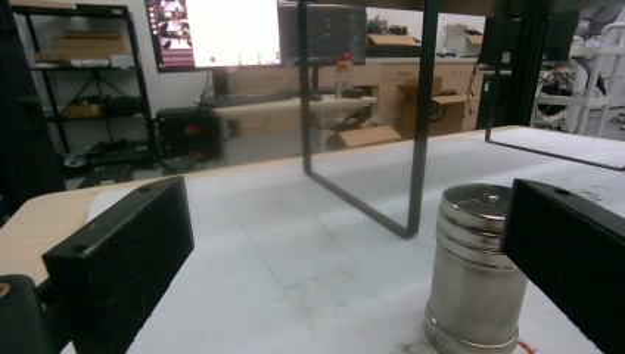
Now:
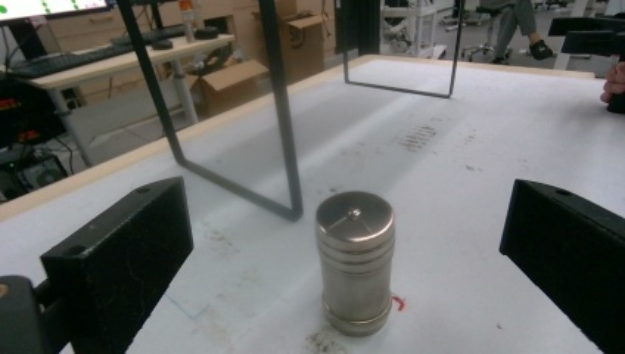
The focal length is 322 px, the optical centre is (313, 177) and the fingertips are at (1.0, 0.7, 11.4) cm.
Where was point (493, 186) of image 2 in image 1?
out of view
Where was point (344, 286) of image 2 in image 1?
[460, 282]
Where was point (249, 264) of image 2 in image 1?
[350, 261]
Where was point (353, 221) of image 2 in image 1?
[488, 203]
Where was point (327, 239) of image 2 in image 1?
[455, 213]
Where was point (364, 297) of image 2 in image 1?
[484, 305]
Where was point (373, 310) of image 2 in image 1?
[493, 331]
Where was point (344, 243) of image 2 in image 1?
[474, 219]
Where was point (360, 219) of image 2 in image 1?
[497, 202]
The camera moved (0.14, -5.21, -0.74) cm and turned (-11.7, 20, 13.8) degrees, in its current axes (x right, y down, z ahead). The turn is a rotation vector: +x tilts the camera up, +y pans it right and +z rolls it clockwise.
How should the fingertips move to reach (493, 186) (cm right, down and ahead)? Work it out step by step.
In image 1: out of view, so can't triangulate
Depth ≈ 30.4 cm
Right of the camera ≈ 17.2 cm
Down from the camera ≈ 0.8 cm
From the fingertips = (right, down, depth) - fingertips = (17.2, 0.8, 30.4) - (1.0, 0.7, 11.4) = (16.2, 0.1, 19.0) cm
Is that point where the fingertips would close? no
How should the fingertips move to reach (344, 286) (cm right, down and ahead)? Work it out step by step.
In image 1: (460, 282)
Lens distortion: small
Without the rotation = (460, 282) rotated by (11.7, -20, -13.8) degrees = (347, 186)
Parallax in y = 186 - 286 = -100 px
Pixels from centre = 186 - 177 = 9 px
Depth = (focal length × move down - pixels from centre × move ahead) / parallax = (322 × (-5.21) - 9 × (-0.74)) / (-100) = (-1677.62 - (-6.66)) / (-100) = -1670.96 / (-100) = 16.7 cm
Right of the camera = (x - centre x) × depth / focal length = (344 - 313) × 16.7 / 322 = 1.6 cm
Down from the camera = (y - centre y) × depth / focal length = (286 - 177) × 16.7 / 322 = 5.7 cm
From the fingertips = (right, down, depth) - fingertips = (1.6, 5.7, 16.7) - (1.0, 0.7, 11.4) = (0.6, 5.0, 5.3) cm
Is that point where the fingertips would close? no
